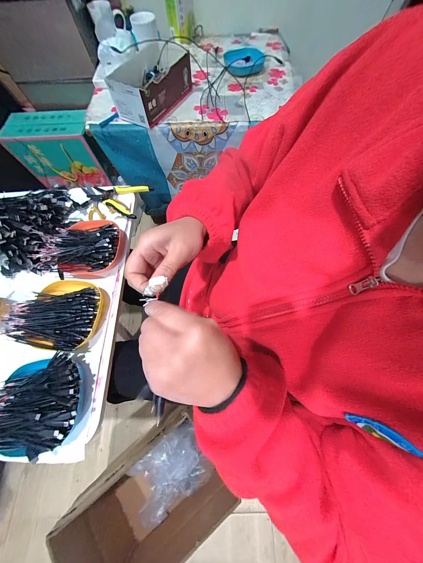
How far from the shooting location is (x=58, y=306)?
35.7 cm

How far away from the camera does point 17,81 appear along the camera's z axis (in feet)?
2.172

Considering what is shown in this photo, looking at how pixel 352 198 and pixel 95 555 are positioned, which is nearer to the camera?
pixel 352 198

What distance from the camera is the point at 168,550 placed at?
0.514 meters

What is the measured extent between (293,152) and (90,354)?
469 millimetres

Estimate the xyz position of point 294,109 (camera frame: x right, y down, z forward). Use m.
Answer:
(0.092, -0.191, 0.201)

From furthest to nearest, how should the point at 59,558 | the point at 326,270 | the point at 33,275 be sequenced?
the point at 59,558 > the point at 33,275 > the point at 326,270

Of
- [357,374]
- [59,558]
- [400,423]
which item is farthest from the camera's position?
[59,558]

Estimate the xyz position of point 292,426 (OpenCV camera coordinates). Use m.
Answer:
(0.074, 0.132, 0.165)

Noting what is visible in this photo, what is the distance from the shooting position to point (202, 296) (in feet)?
1.426

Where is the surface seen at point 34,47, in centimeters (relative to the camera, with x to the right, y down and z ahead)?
(-57.2, -75.7, 58.7)

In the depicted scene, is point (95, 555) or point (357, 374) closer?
point (357, 374)

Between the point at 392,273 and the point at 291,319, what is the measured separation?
0.310 ft

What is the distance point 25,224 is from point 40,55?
675 millimetres

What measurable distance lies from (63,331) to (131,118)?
636 millimetres

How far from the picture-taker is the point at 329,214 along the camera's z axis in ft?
0.638

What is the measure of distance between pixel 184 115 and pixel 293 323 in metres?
0.729

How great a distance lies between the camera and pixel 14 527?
64.9 cm

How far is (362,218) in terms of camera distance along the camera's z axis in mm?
156

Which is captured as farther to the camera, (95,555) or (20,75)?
(20,75)

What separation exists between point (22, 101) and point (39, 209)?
707 millimetres

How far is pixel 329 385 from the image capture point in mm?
161

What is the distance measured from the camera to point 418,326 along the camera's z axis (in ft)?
0.439
